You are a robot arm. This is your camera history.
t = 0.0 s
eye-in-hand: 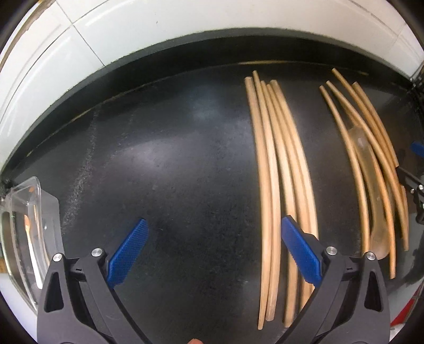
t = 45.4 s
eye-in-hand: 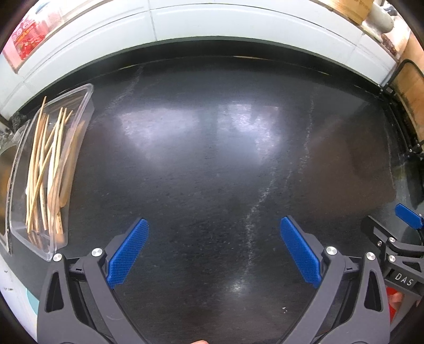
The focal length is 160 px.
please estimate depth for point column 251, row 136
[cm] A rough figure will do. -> Point column 251, row 136 sits about 20 cm away.
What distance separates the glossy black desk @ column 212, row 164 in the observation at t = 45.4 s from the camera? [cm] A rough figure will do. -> Roughly 19 cm.
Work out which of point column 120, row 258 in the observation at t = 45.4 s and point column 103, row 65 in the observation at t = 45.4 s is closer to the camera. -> Point column 120, row 258 in the observation at t = 45.4 s is the nearer one.
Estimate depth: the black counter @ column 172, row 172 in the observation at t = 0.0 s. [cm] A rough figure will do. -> Roughly 16 cm.
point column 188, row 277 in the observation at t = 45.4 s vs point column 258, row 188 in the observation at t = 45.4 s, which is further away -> Point column 258, row 188 in the observation at t = 45.4 s lies farther out.
